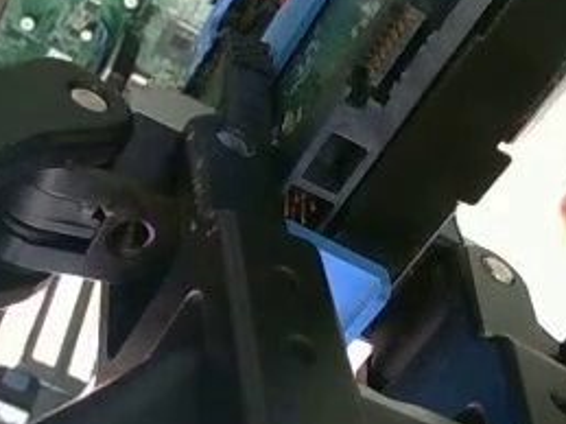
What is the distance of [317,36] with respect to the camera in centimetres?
13.3

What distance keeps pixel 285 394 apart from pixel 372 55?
53mm

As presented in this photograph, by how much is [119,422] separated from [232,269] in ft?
0.07

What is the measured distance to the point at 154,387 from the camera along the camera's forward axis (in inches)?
3.13

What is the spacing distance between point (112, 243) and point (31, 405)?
343 mm

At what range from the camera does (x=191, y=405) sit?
3.14 inches

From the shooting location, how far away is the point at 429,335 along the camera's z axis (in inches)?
4.74

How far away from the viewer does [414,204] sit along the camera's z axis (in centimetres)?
12.0

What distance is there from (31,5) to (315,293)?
40.0cm

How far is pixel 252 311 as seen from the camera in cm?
8.3

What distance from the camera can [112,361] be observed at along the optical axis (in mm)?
102

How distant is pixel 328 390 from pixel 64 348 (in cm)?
41.5

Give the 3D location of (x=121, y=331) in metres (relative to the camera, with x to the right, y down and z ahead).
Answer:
(-0.020, 0.014, 0.105)

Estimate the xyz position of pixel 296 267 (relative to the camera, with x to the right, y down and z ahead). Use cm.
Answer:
(0.1, 0.6, 9.3)

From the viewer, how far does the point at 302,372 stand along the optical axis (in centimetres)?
7.9

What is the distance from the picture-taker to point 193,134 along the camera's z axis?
11.3 cm

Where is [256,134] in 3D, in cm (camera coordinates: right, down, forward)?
(-0.4, -1.1, 11.9)

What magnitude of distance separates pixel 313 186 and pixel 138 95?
0.091 ft
